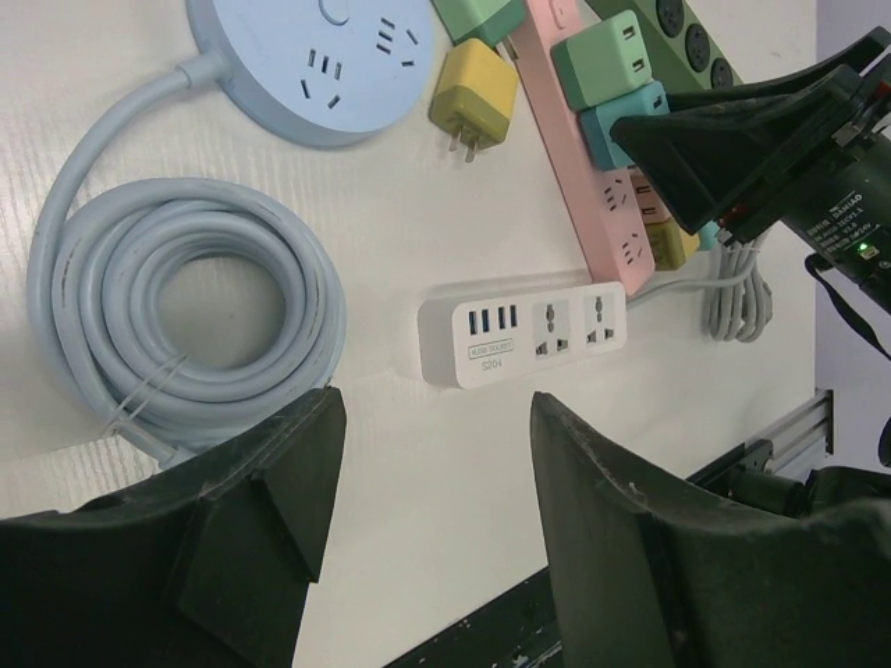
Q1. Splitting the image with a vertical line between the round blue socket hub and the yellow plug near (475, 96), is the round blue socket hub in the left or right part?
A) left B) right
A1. A

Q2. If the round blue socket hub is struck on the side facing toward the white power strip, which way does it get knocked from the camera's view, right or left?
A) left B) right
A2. A

